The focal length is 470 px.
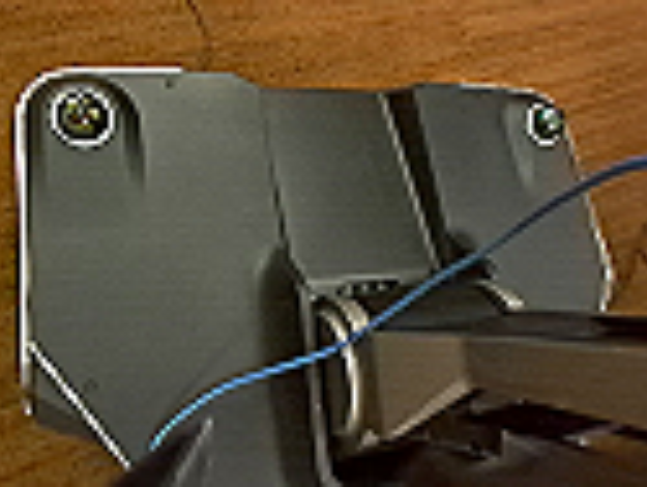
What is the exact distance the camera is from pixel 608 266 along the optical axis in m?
0.620

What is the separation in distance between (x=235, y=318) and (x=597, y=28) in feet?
3.680

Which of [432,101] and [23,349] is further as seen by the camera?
[432,101]

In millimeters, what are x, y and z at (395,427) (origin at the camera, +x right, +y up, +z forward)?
(48, -123, 320)

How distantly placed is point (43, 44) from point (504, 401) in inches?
29.44

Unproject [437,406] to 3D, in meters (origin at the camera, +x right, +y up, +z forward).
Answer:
(0.069, -0.100, 0.297)

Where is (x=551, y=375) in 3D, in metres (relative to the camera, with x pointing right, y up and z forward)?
(0.105, -0.061, 0.228)

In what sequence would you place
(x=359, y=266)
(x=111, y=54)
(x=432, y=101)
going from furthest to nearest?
(x=111, y=54)
(x=432, y=101)
(x=359, y=266)

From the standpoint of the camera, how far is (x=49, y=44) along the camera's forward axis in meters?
0.663

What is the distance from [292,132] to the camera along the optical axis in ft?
1.721

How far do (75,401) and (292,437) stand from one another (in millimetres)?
175

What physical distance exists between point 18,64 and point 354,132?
19.98 inches

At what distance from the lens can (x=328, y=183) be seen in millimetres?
520

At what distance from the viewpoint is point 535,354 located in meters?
0.235

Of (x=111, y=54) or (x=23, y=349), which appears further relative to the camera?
(x=111, y=54)

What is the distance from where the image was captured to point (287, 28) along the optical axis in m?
0.808

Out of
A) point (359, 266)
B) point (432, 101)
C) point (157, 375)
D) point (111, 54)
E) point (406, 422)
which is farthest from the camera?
point (111, 54)

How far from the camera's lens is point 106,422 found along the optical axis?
35.0cm

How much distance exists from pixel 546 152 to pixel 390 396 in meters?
0.433

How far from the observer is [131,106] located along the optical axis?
41.5cm

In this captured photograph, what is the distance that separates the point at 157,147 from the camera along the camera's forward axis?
41.8cm

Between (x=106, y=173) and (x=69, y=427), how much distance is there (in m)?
0.217

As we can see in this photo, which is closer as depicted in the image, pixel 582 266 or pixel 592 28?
pixel 582 266
